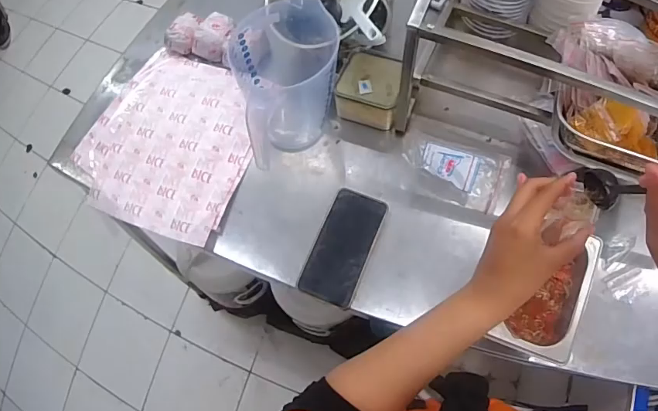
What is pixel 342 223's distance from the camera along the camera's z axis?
64.4 cm

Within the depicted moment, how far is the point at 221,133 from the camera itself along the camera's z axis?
2.430 feet

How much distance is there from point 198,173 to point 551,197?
1.694 feet

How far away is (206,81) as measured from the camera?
79.6cm

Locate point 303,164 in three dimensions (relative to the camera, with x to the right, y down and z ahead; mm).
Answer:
(-39, -60, 715)

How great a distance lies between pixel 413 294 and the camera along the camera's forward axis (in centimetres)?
61.8

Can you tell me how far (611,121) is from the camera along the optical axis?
57.0cm

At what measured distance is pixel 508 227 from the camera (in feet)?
1.307

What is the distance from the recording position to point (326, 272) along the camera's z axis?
61.6cm

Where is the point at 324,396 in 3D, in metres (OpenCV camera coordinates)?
(-0.014, 0.173, 0.414)

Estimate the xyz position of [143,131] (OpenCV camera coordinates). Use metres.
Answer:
(-0.322, -0.111, 0.755)

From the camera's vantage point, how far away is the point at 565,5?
677mm

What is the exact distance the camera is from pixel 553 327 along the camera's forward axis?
0.529m
